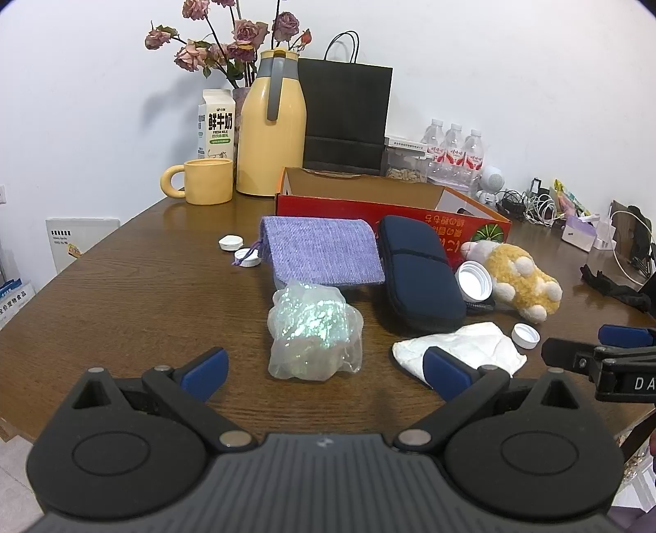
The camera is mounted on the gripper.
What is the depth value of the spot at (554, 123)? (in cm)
It's roughly 72.5 cm from the lens.
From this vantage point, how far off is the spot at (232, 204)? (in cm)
Estimated at 53.7 cm.
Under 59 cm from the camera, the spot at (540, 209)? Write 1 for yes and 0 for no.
0
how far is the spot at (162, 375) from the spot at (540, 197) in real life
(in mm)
About 1053 mm.
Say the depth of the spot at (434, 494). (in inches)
Roughly 1.6 in.
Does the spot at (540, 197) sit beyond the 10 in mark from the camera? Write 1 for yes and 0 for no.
1
